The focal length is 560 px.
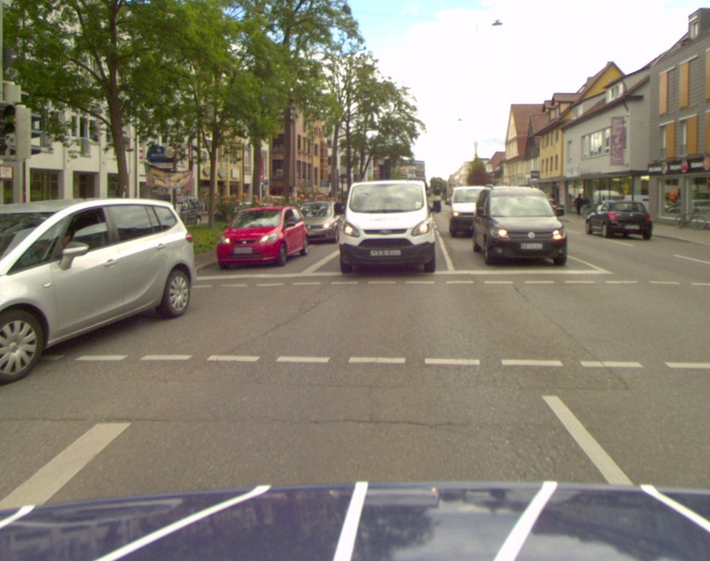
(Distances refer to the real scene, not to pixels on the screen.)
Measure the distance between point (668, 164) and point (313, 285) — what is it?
26078 millimetres

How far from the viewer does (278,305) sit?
918 cm

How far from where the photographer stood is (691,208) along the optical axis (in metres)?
27.2

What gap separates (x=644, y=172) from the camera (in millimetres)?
34732

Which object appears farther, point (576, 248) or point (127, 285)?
point (576, 248)

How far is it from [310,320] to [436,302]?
2.40 meters

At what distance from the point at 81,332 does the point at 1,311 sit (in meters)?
1.01

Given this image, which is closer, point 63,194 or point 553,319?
point 553,319

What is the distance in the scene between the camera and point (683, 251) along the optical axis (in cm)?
1782

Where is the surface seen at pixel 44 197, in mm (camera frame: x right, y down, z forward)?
(-17281, -4725, 30921)

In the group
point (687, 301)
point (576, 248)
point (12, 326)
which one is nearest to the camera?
point (12, 326)

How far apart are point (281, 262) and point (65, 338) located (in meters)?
7.79

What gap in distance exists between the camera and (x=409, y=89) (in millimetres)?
59588

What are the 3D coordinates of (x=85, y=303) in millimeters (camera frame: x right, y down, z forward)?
(-2814, 207, 5961)

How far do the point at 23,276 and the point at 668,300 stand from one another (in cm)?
906

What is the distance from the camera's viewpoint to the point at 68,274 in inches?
224

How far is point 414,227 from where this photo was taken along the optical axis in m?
11.6

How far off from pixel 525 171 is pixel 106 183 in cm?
5803

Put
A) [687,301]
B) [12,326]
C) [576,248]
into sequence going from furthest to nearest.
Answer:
1. [576,248]
2. [687,301]
3. [12,326]

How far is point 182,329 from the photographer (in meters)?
7.67

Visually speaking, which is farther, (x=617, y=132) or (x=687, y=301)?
(x=617, y=132)

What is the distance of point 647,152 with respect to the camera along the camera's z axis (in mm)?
34553

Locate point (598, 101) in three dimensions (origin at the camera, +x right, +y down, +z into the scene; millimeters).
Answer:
(20513, -15119, 45002)
